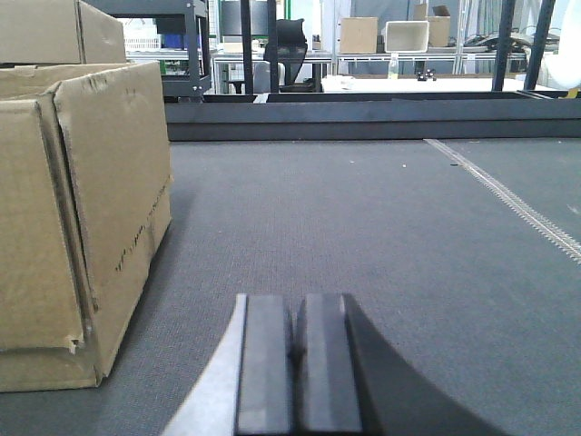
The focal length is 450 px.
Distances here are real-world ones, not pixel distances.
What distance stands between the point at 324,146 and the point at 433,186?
280 millimetres

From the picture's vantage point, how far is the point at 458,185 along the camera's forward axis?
690 mm

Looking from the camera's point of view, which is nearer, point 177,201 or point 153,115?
point 153,115

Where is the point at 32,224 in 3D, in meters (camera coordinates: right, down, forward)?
(-0.143, 0.012, 0.251)

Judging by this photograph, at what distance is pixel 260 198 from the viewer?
2.125ft

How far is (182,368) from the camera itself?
329 millimetres

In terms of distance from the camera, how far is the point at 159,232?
1.586 feet

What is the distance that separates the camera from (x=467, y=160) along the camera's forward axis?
32.09 inches

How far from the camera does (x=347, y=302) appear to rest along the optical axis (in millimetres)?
105

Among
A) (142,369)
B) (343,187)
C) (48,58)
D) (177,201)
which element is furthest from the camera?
(48,58)

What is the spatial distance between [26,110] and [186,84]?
53.49 inches

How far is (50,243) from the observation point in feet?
0.840

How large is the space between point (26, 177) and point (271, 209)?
38.3 cm

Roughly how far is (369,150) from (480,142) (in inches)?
9.46

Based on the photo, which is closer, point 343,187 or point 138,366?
point 138,366

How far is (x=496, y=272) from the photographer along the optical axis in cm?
44.9

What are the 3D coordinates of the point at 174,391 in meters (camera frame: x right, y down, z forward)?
(-0.078, 0.128, 0.307)

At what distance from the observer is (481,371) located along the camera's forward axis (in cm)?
32.3

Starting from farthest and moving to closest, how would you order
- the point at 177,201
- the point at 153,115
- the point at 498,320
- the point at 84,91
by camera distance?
the point at 177,201, the point at 153,115, the point at 498,320, the point at 84,91

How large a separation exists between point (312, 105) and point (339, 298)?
2.787ft

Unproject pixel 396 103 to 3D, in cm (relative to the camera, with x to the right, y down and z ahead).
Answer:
(22.1, -20.9, 93.9)

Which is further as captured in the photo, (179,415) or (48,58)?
(48,58)

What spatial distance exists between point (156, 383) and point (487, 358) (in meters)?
0.240
